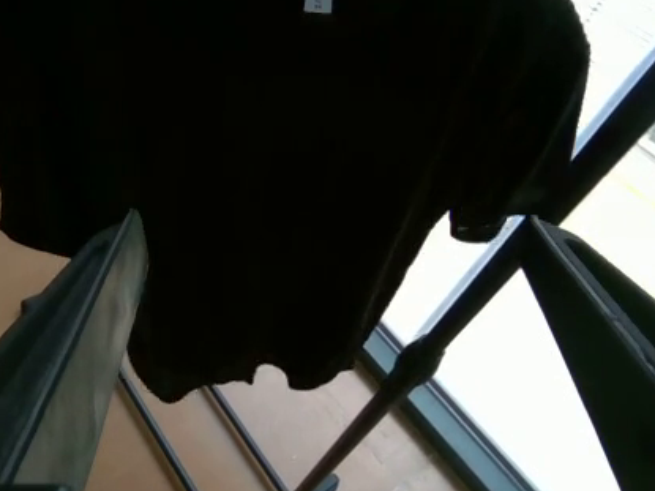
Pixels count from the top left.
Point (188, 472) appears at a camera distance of 104 centimeters.
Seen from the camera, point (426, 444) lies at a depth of 124 centimeters.
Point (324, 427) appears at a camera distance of 117 centimeters.
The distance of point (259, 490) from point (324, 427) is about 20 centimeters.
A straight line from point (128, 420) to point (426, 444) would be 71 centimeters long.
